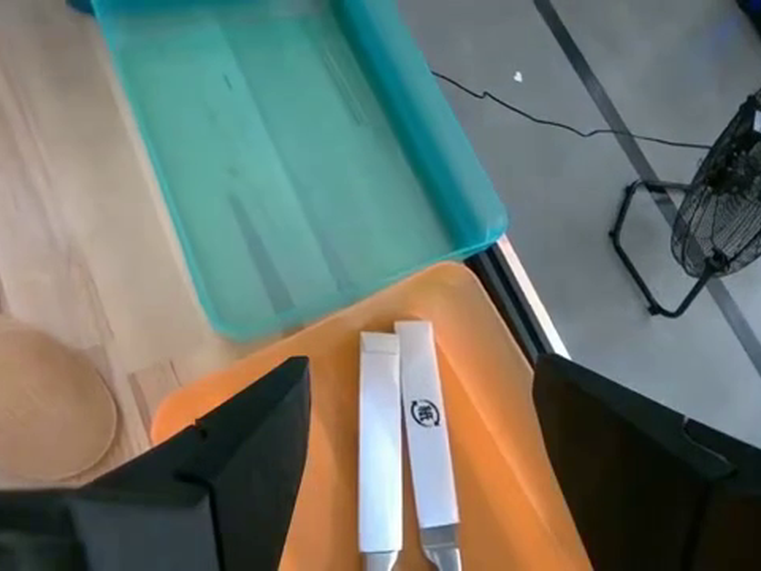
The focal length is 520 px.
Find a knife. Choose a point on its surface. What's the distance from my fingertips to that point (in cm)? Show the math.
Where the fingertips would meet: pixel (433, 375), depth: about 10.9 cm
Knife: pixel (420, 367), depth: about 32.9 cm
Forward = object depth - fingertip depth = 32.9 - 10.9 = 22.0 cm
Right of the fingertips: about 1.4 cm
Down from the fingertips: about 3.2 cm
Distance = sqrt(forward^2 + right^2 + down^2) = sqrt(22.0^2 + 1.4^2 + 3.2^2) = 22.3 cm
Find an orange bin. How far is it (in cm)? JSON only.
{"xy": [519, 532], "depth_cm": 32.0}
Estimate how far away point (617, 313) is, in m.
1.45
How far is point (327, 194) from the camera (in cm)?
36.3
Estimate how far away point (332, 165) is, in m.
0.37
